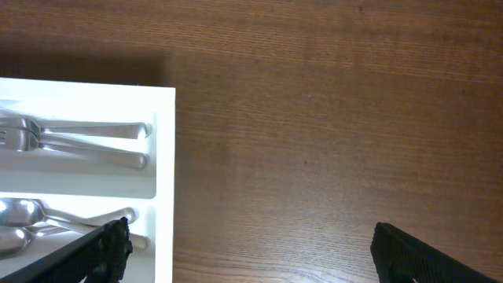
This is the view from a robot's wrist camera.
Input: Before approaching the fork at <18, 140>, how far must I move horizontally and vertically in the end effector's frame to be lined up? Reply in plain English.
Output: In the gripper's own frame, pointing the fingers straight at the fork at <18, 140> calls for a shift of 27.2 cm left and 5.1 cm down.
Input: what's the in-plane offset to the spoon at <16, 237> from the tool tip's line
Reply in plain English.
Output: The offset is 27.9 cm left and 15.9 cm down.
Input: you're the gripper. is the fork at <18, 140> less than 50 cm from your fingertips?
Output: yes
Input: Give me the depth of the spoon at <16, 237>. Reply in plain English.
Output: 30.2 cm.
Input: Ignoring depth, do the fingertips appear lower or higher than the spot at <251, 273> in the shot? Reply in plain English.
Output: In the shot, the fingertips appear higher than the spot at <251, 273>.
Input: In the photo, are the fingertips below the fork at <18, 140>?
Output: Yes.
